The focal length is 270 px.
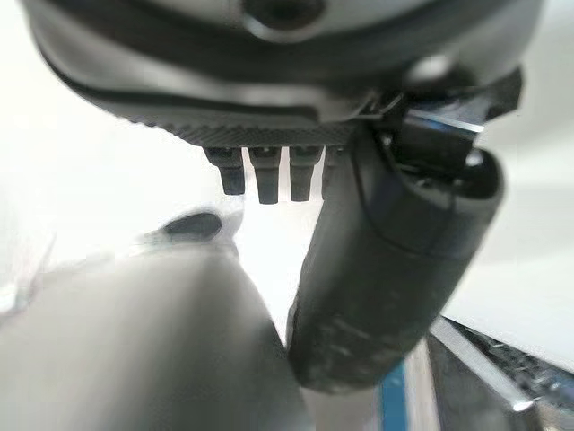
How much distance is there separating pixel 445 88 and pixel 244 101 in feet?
0.11

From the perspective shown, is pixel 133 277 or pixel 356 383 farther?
pixel 133 277

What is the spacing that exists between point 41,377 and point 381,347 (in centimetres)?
10.3

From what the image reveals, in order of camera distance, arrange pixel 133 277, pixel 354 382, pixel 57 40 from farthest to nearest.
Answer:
pixel 133 277, pixel 354 382, pixel 57 40

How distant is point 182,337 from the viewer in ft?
0.33

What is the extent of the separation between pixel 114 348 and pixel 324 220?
88mm

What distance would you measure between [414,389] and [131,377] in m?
0.48

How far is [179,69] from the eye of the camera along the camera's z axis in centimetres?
4.3

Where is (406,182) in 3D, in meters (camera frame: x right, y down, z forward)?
(0.016, -0.007, 0.041)

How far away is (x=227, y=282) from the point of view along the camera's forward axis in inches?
3.89

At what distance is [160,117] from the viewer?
0.05m

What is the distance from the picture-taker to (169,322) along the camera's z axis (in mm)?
104

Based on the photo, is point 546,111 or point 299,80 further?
point 546,111

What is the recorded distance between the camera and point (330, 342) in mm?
63

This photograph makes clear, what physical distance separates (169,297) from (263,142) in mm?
81

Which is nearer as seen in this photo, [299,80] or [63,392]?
[299,80]

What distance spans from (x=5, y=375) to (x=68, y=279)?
4.2 centimetres

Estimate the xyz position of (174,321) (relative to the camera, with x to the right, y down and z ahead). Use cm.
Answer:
(-4.8, 3.6, 10.4)

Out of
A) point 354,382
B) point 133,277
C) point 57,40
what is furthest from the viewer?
point 133,277

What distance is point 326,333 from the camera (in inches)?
2.45

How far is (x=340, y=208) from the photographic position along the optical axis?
5.1 cm

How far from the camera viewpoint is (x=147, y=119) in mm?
56

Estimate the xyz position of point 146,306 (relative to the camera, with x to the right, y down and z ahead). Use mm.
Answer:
(-60, 32, 108)
